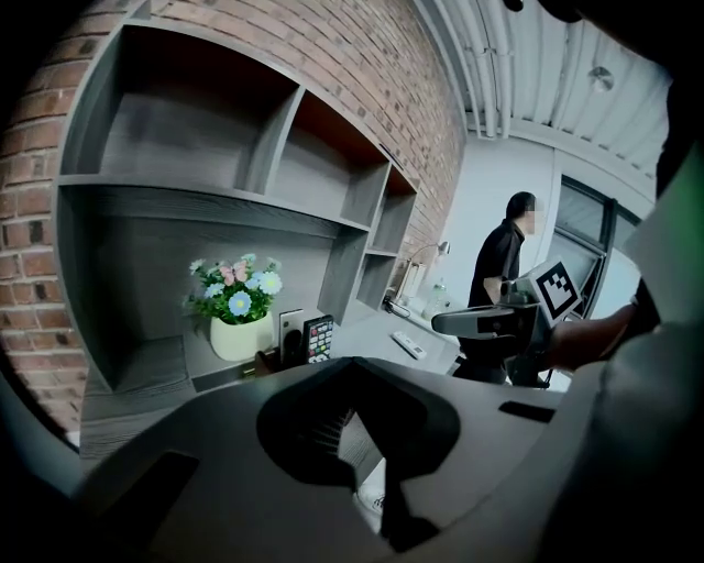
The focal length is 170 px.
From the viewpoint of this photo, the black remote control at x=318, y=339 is 22.4 cm away.
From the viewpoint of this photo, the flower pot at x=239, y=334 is 24.9 cm away.
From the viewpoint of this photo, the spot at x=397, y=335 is 57.1 cm away.
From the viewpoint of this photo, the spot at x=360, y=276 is 79.1 cm away.
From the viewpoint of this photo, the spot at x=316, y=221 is 45.6 cm away.
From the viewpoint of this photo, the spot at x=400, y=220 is 66.3 cm away.
